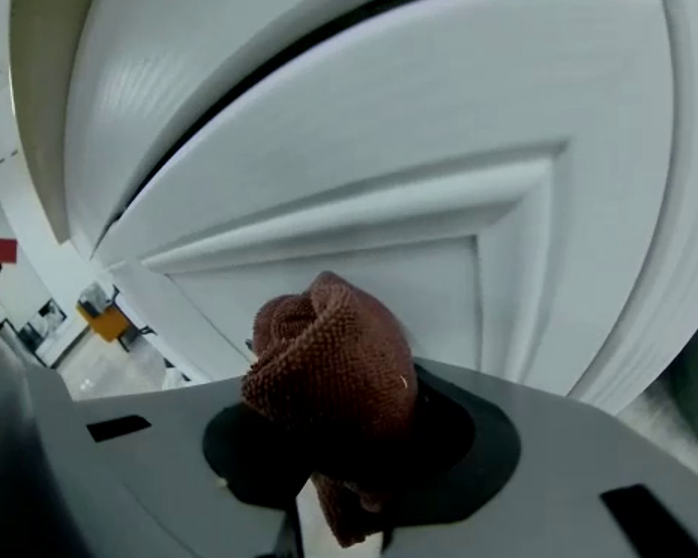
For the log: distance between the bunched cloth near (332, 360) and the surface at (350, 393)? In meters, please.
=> approximately 0.012 m
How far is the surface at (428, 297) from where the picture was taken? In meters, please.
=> approximately 0.073 m
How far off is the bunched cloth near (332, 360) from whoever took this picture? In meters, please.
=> approximately 0.067 m
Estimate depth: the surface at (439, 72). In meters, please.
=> approximately 0.029 m
